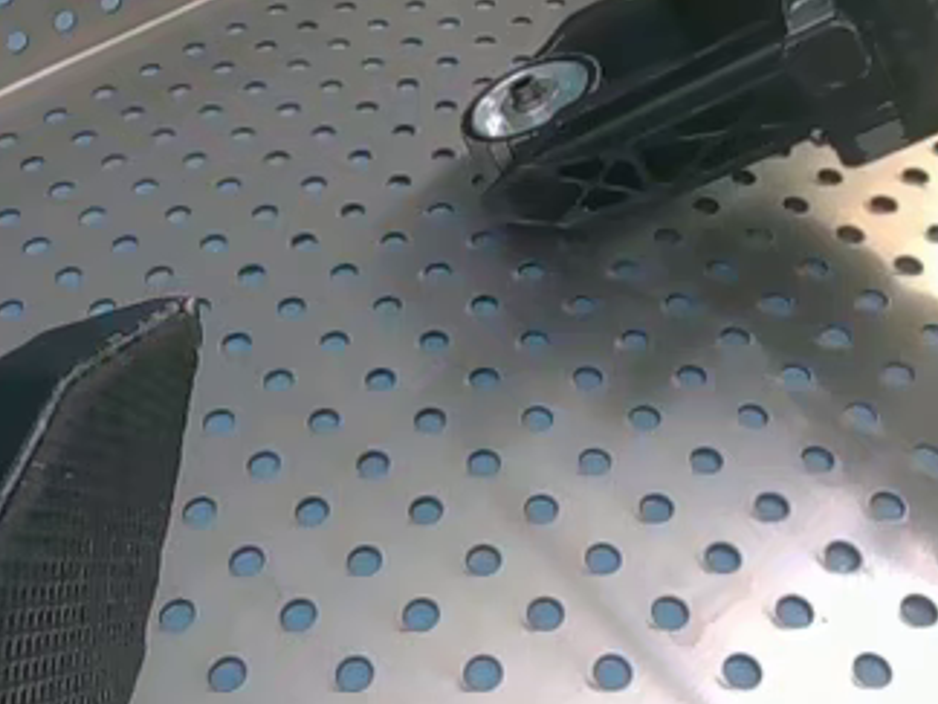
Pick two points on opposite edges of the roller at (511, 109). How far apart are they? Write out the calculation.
Physical span ≈ 3.3 cm
Edge pixels: (468, 138), (588, 58)
Apparent span = √((588 − 468)² + (138 − 58)²) = 144 px
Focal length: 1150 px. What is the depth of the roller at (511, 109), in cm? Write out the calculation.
Depth = focal length × physical span / apparent span = 1150 × 3.3 / 144 = 26.4 cm
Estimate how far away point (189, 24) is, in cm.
33.3
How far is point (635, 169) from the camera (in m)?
0.235
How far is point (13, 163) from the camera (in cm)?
28.7
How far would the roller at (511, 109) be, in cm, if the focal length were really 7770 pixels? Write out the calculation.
Depth = focal length × physical span / apparent span = 7770 × 3.3 / 144 = 178.1 cm
